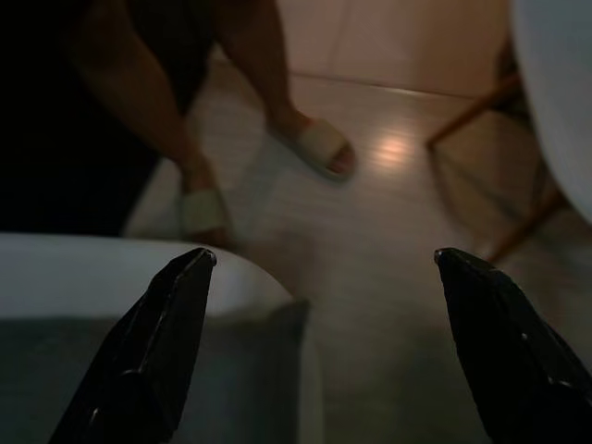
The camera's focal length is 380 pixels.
(1) The surface at 443,46 and the surface at 85,384: which is further from the camera?
Solution: the surface at 443,46
(2) If I'm looking through this camera, how far away is the surface at 465,166?
Solution: 832 millimetres
(3) how far the surface at 346,15 from the surface at 262,127
Solution: 423 millimetres
(4) The surface at 385,138 or the surface at 346,15, farther from camera?
Solution: the surface at 346,15
